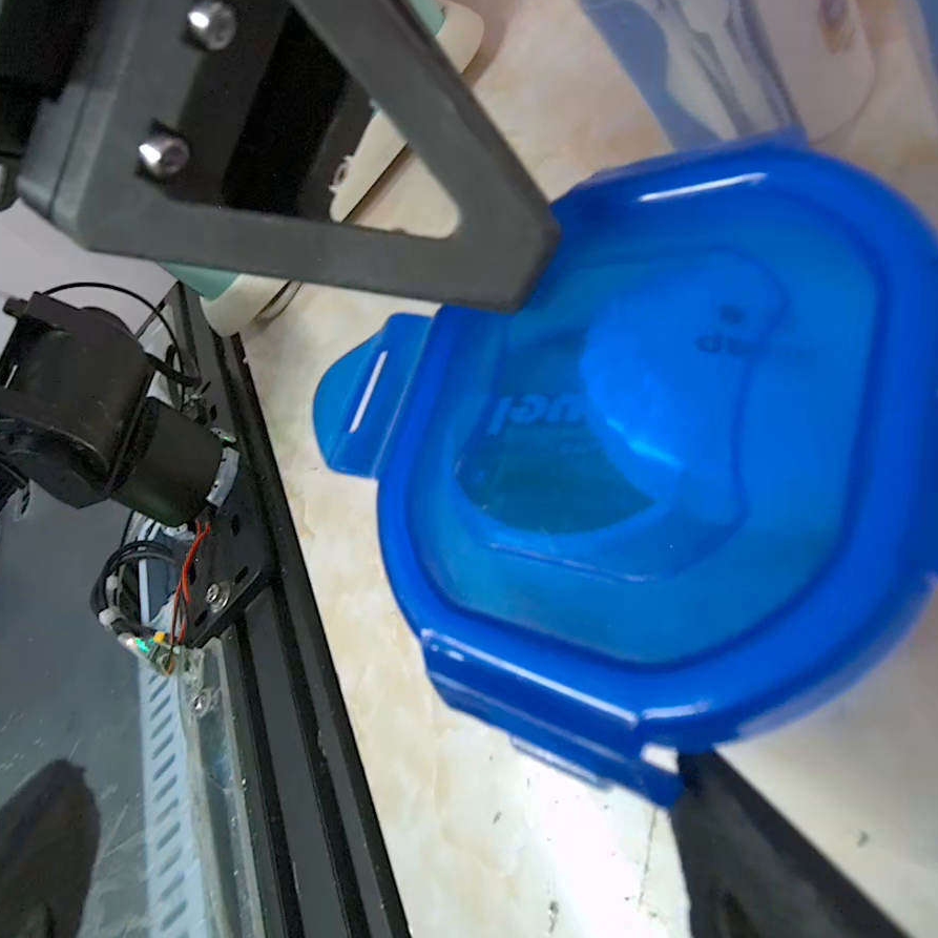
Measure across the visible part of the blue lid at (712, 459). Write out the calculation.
Actual span ≈ 8.3 cm
Edges: (566, 195), (839, 689)
Span in the image = √((839 − 566)² + (689 − 195)²) = 564 px
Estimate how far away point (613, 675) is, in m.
0.088
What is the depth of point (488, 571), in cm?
10.6
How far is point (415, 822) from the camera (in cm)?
26.0
